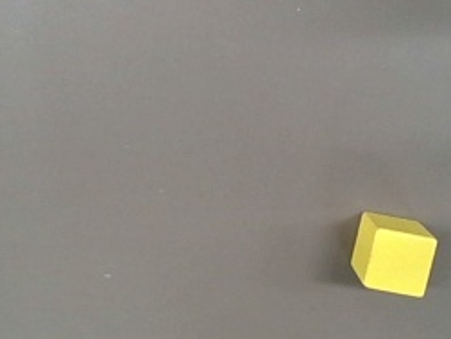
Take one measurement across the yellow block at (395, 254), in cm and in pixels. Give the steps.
Actual span ≈ 6.0 cm
Edges: (355, 247), (433, 262)
Span in pixels = sqrt((433 - 355)^2 + (262 - 247)^2) = 79 px
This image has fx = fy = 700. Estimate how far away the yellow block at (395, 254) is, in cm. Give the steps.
Depth = focal length * actual span / span in pixels = 700 * 6.0 / 79 = 53.2 cm
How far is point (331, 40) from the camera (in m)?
0.558
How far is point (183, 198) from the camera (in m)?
0.581
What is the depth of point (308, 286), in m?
0.591
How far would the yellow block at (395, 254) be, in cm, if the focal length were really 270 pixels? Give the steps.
Depth = focal length * actual span / span in pixels = 270 * 6.0 / 79 = 20.5 cm
